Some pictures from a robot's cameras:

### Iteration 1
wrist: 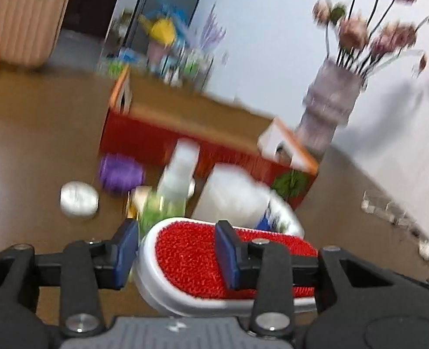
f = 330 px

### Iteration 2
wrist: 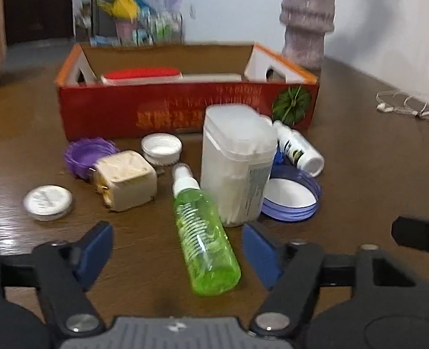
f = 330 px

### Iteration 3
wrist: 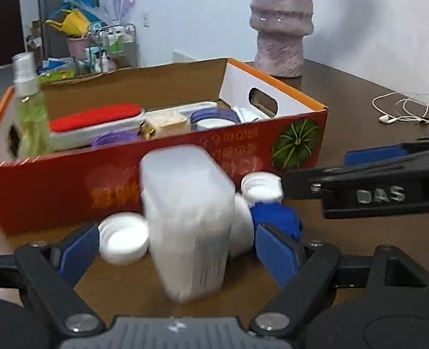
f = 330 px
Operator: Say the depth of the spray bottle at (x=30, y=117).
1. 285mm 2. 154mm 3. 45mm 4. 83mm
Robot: 1
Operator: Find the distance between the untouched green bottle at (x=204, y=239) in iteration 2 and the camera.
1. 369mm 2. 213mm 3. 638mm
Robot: 2
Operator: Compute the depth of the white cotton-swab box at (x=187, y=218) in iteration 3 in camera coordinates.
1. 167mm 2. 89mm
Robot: 1
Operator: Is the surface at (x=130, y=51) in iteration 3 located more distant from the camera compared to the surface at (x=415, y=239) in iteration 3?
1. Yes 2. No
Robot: 1
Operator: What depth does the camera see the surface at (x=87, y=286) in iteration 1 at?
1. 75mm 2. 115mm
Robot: 1
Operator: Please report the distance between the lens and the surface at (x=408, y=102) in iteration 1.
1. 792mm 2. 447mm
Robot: 1
